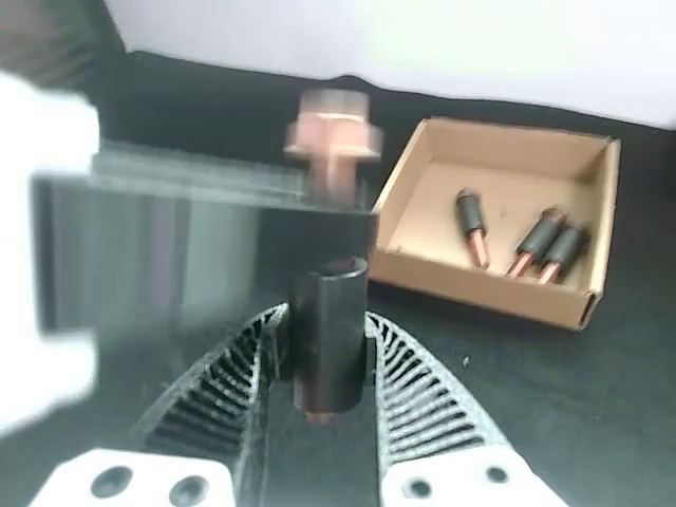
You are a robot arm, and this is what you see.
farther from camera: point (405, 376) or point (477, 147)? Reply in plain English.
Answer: Between point (405, 376) and point (477, 147), the object deeper in the scene is point (477, 147).
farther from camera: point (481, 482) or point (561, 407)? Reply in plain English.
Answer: Between point (481, 482) and point (561, 407), the object deeper in the scene is point (561, 407).
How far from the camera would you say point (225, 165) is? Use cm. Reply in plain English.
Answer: From where the picture was taken, point (225, 165) is about 47.2 cm away.
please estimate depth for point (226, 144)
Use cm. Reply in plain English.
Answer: The estimated depth of point (226, 144) from the camera is 49.8 cm.
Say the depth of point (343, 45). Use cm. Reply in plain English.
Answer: Measured from the camera, point (343, 45) is 51.9 cm away.
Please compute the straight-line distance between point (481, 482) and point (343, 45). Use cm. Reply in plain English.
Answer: Measured point to point, point (481, 482) and point (343, 45) are 51.1 cm apart.
